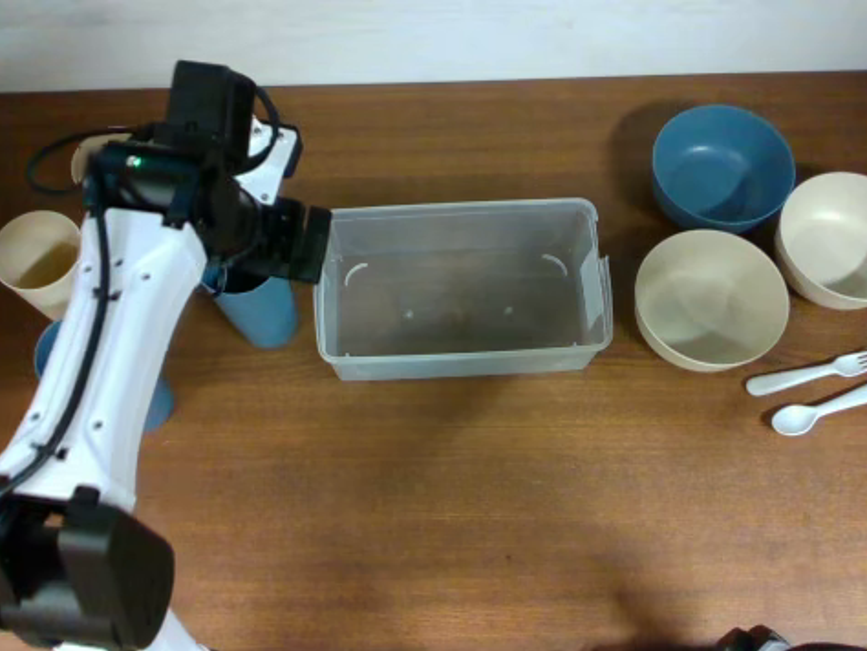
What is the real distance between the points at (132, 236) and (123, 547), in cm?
18.0
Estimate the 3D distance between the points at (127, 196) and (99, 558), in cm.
21.6
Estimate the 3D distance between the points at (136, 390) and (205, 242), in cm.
11.4
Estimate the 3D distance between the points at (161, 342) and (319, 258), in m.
0.226
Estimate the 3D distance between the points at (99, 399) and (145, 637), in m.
0.142
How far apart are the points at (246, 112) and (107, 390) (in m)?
0.251
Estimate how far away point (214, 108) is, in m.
0.576
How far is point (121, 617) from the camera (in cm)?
44.5
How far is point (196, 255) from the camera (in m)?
0.523
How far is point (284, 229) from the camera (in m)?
0.693
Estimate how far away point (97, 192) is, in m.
0.508
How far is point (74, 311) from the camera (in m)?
0.475
